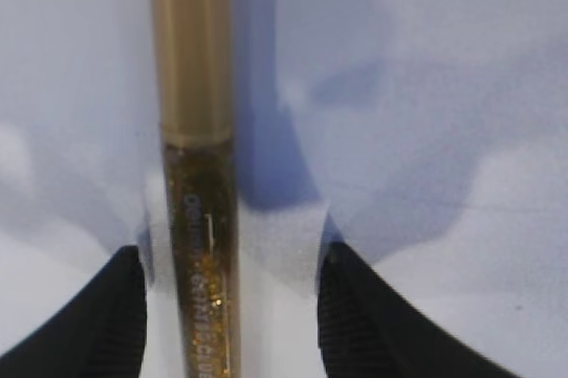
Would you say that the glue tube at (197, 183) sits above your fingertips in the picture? Yes.
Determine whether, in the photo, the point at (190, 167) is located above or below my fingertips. Above.
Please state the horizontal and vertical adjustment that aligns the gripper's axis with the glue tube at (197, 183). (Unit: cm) 0.6 centimeters to the left, 2.8 centimeters up.
